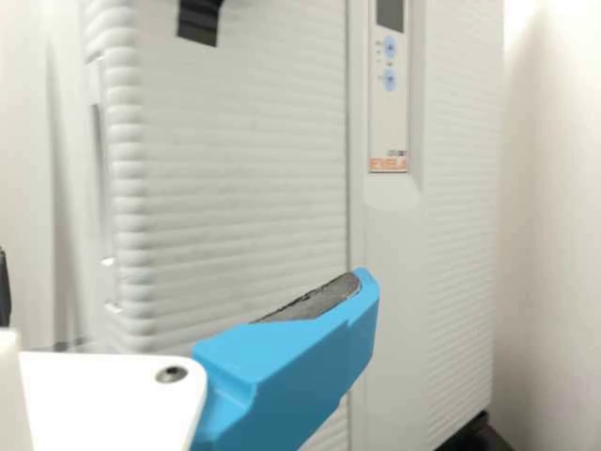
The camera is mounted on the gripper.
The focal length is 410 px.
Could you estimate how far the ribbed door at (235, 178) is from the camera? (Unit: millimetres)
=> Around 143mm.
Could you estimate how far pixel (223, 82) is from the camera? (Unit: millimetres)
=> Around 138mm.
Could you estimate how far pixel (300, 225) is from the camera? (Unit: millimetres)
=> Around 161mm.
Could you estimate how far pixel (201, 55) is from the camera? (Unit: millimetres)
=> Around 134mm.
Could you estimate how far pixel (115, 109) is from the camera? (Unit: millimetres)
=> Around 125mm.
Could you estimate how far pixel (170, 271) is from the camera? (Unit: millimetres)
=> Around 134mm.
